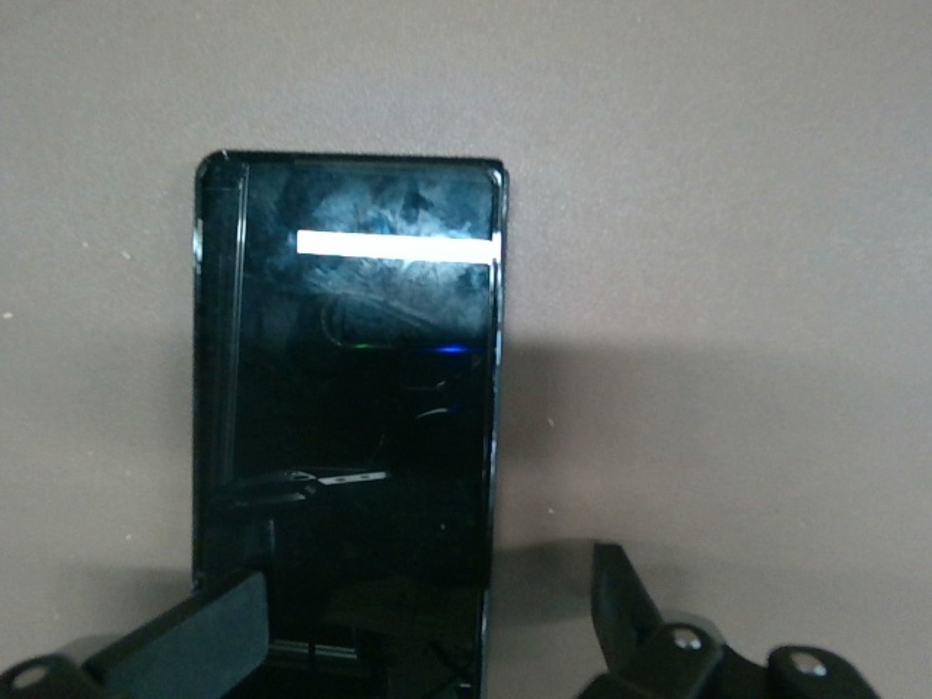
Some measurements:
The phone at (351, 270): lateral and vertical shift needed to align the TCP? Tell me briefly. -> Roughly 1.6 centimetres left and 8.2 centimetres up.
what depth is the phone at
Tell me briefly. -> Somewhere near 12.7 centimetres.
